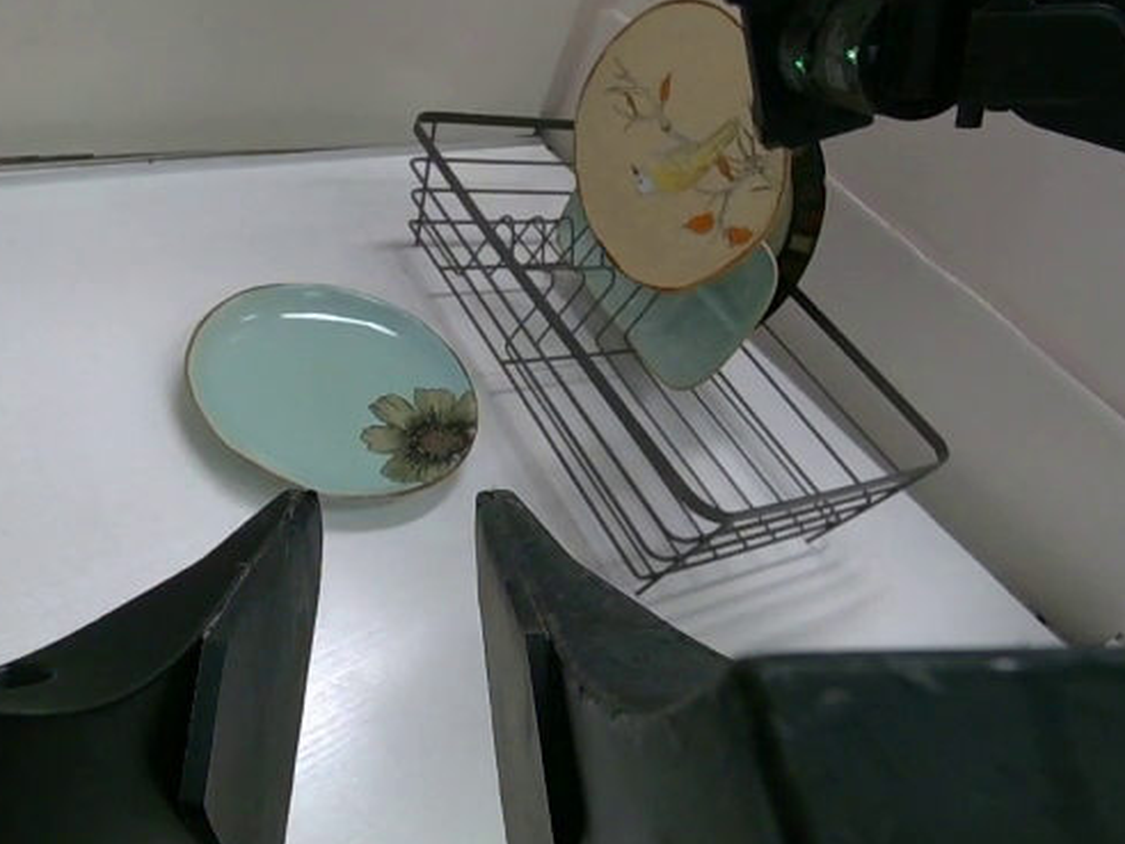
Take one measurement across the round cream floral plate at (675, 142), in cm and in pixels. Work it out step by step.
Actual span: about 19.3 cm
Opposite edges: (623, 27), (721, 274)
Span in the image = sqrt((721 - 623)^2 + (274 - 27)^2) = 266 px
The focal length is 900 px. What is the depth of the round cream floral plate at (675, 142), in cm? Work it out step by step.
Depth = focal length * actual span / span in the image = 900 * 19.3 / 266 = 65.3 cm
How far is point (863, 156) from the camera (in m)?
0.770
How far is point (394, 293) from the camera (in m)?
0.710
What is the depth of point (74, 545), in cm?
47.0
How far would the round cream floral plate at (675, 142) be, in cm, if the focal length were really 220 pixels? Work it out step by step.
Depth = focal length * actual span / span in the image = 220 * 19.3 / 266 = 16.0 cm
